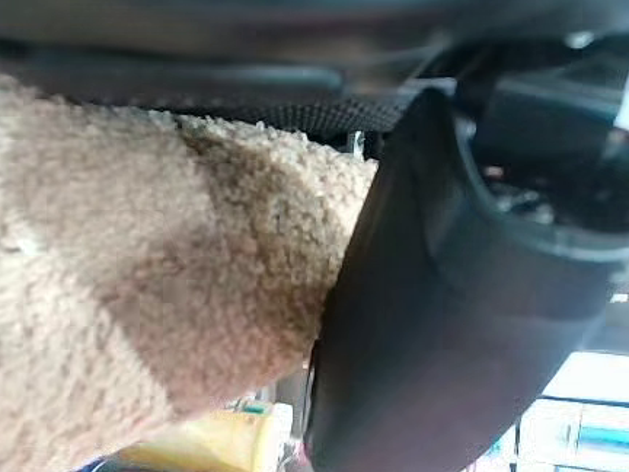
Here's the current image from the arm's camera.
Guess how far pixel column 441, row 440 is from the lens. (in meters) Roughly 0.070 m.
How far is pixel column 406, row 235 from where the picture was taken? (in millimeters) Roughly 59 mm.
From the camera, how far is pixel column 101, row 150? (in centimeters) Roughly 7.2 cm.
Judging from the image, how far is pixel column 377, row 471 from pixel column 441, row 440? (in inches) Roughly 0.6 in.
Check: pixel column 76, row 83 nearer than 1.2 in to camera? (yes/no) No.
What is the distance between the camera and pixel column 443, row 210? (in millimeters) Roughly 54 mm.
